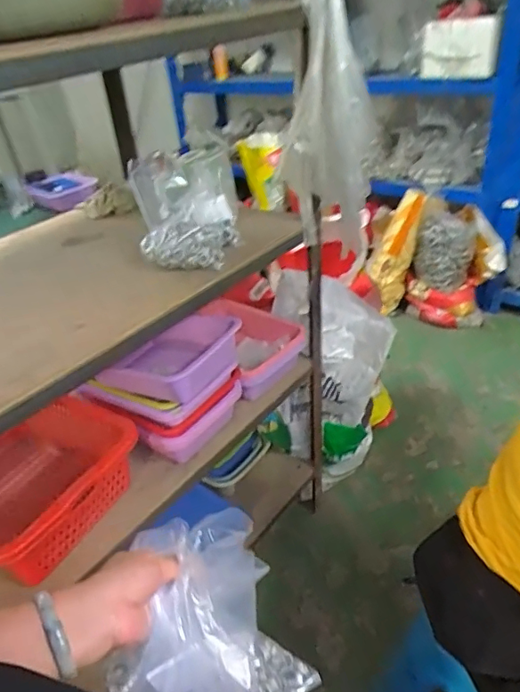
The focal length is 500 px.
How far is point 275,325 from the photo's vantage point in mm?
1282

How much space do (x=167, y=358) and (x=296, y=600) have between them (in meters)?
0.774

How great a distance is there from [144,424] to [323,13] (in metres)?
0.799

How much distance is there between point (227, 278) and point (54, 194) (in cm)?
143.3

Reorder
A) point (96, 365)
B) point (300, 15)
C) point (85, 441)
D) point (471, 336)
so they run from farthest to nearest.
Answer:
point (471, 336) → point (85, 441) → point (300, 15) → point (96, 365)

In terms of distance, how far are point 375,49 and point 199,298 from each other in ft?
6.978

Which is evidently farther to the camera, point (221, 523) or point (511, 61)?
point (511, 61)

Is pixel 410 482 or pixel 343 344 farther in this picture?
pixel 410 482

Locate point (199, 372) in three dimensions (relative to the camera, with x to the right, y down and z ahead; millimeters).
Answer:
(-109, 48, 916)

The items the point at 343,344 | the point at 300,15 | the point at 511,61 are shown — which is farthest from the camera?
the point at 511,61

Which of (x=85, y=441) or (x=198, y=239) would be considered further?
(x=85, y=441)

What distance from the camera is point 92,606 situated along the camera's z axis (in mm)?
399

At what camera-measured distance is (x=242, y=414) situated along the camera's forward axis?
1.128 metres

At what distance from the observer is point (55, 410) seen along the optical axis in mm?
1022

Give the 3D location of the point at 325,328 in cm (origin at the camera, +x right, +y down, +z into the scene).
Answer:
(17.2, -4.6, 132.3)

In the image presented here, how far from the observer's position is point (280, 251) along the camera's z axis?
1036 millimetres

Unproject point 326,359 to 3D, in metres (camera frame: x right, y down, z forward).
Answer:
(0.180, 0.037, 1.362)

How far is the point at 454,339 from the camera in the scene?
2.405 meters

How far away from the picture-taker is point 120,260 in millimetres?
1020

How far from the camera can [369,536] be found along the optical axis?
150.2 cm

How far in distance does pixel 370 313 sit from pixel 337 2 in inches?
27.85

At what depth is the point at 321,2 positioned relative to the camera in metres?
0.844

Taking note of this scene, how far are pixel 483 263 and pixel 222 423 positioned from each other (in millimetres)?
1744
